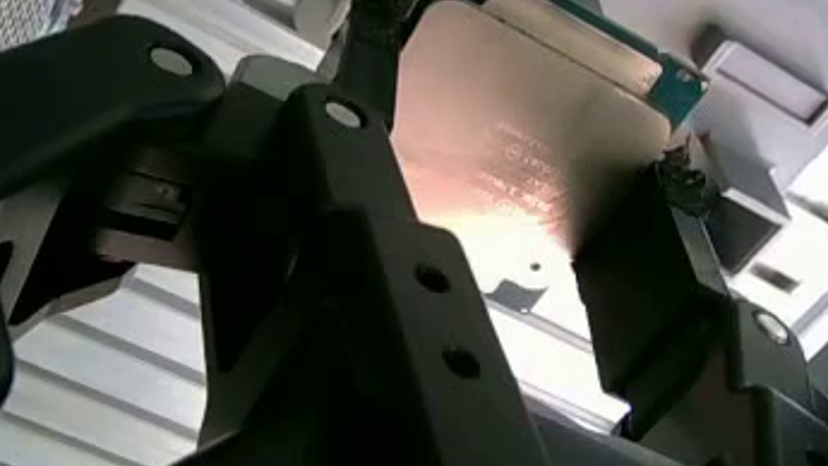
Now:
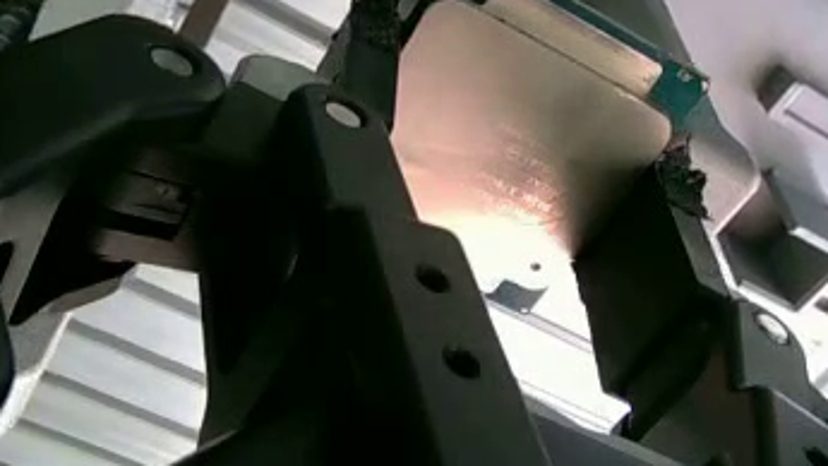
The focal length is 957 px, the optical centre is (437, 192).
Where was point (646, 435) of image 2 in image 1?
on the gripper
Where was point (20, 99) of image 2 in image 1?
on the gripper
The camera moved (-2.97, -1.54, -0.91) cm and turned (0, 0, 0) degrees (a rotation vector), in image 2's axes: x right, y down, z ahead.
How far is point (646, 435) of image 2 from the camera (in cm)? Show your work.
Match in image 1: it moves with the camera, so can't triangulate
Estimated depth ≈ 11.8 cm
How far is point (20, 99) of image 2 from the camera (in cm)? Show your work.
Match in image 1: it moves with the camera, so can't triangulate
Estimated depth ≈ 8.9 cm
